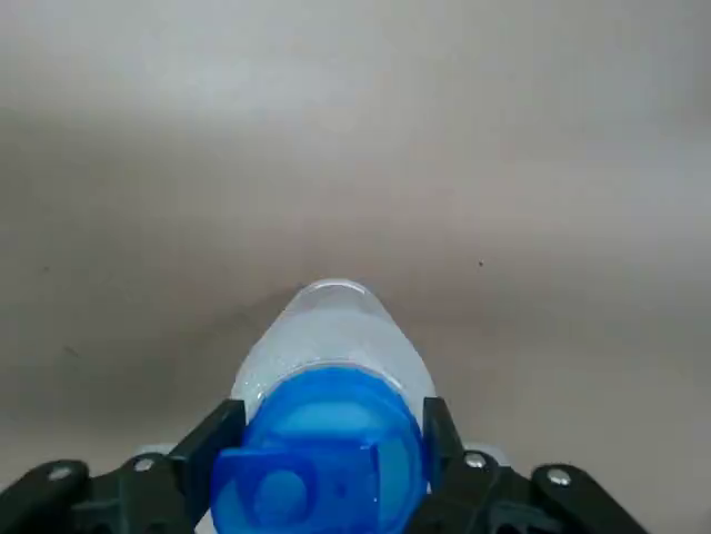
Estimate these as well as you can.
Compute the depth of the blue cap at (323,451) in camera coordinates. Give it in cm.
12.6 cm
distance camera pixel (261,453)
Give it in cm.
12.3 cm
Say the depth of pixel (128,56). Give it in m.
0.373 m
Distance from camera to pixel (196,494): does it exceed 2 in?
Yes
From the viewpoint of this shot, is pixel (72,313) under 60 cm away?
Yes
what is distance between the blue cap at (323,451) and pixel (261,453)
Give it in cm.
1.8 cm
